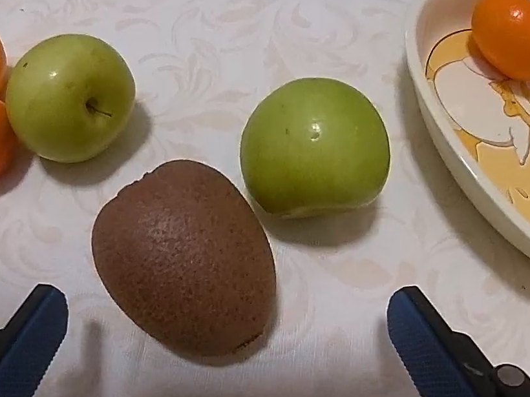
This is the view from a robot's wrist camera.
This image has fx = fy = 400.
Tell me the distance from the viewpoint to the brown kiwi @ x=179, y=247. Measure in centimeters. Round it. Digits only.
11
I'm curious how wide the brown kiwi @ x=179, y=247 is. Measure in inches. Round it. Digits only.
2
